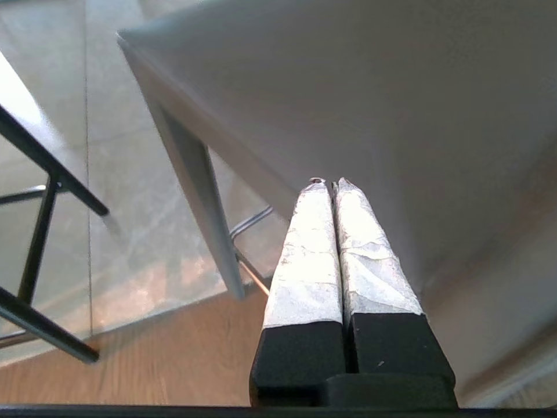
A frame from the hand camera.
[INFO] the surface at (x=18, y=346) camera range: 76.8 cm
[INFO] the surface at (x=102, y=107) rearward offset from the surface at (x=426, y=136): 98.1 cm
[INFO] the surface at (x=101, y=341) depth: 76.4 cm
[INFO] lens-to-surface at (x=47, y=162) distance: 76.8 cm
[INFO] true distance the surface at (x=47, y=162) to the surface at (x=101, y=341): 37.2 cm
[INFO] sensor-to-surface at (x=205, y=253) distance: 87.3 cm
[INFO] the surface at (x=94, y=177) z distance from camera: 104.4 cm
